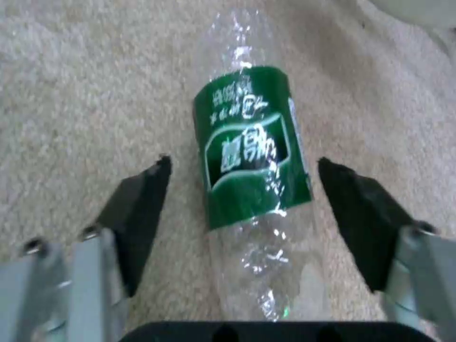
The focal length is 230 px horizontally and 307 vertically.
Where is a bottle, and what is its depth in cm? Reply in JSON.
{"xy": [259, 141], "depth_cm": 11.3}
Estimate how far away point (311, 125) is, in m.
0.210
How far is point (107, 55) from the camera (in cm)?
14.5
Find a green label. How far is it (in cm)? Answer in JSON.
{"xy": [255, 175], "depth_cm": 11.2}
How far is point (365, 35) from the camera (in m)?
0.314
